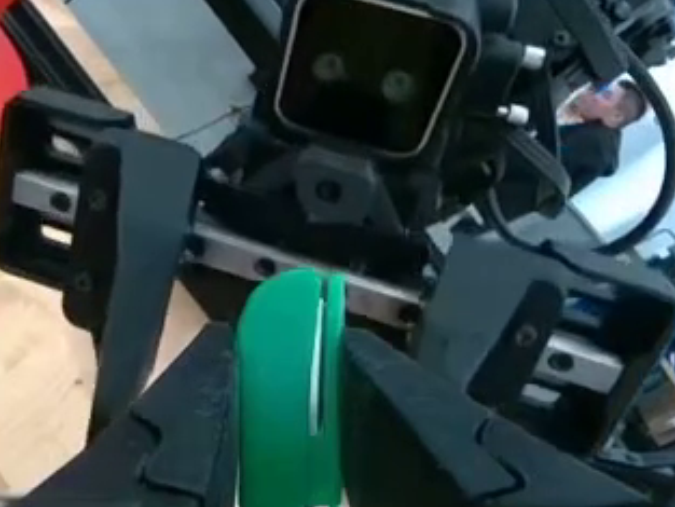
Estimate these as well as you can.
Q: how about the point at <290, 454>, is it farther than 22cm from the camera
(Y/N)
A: N
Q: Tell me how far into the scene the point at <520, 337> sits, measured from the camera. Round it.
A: 18cm
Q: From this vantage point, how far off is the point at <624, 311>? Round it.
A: 19cm
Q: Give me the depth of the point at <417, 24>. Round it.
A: 17cm
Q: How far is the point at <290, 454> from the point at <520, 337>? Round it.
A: 9cm
